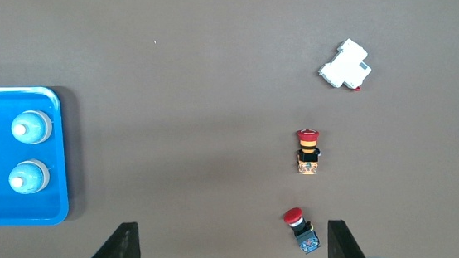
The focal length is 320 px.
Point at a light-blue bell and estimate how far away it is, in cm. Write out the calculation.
Pixel: (32, 124)
Edges: (31, 110), (31, 143)
Apparent span = 143 − 110 = 33 px
True span ≈ 6.1 cm
Depth = focal length × true span / apparent span = 320 × 6.1 / 33 = 59.2 cm
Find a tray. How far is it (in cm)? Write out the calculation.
Pixel: (45, 207)
Edges: (28, 87), (28, 225)
Apparent span = 225 − 87 = 138 px
True span ≈ 26.4 cm
Depth = focal length × true span / apparent span = 320 × 26.4 / 138 = 61.2 cm
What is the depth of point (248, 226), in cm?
62.0
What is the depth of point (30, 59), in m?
0.60
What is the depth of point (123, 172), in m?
0.62
